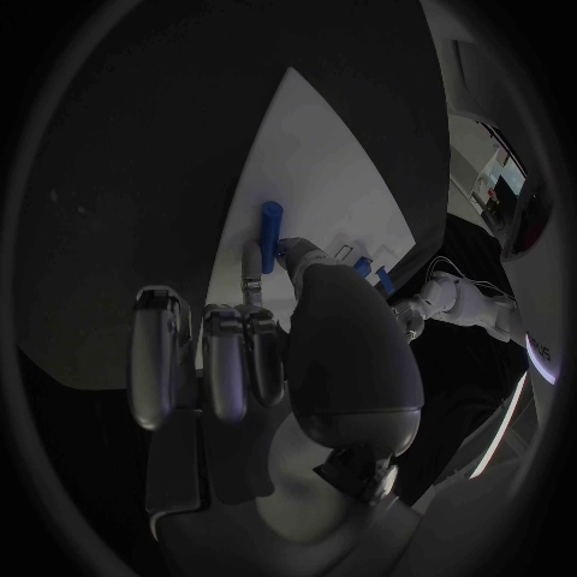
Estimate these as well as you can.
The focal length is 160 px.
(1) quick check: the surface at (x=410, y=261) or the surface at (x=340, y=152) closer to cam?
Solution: the surface at (x=340, y=152)
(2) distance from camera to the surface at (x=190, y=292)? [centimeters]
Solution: 14.1 cm
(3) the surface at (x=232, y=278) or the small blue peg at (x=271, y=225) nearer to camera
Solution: the small blue peg at (x=271, y=225)
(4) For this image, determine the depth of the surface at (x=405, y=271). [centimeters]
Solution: 45.3 cm
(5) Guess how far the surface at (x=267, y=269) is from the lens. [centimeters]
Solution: 14.6 cm
